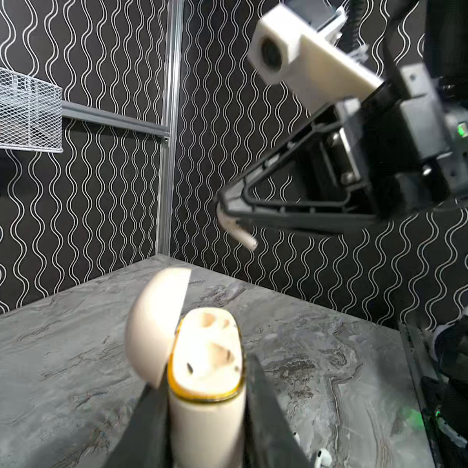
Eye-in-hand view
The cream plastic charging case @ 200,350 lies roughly 0.028 m from the fingertips.
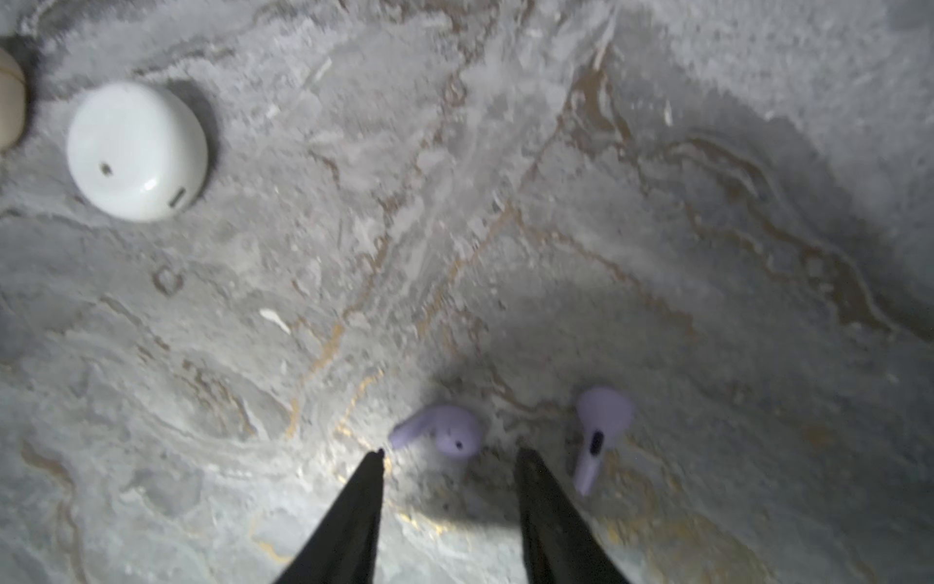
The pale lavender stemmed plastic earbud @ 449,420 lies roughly 0.020 m from the fingertips.
